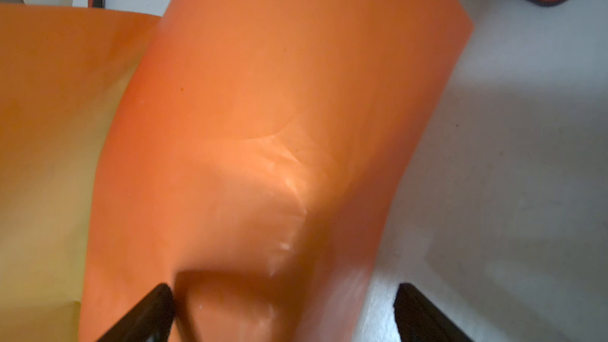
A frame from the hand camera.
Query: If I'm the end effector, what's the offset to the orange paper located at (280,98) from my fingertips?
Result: I'd say 0.0 cm to the left, 7.0 cm up and 0.5 cm forward.
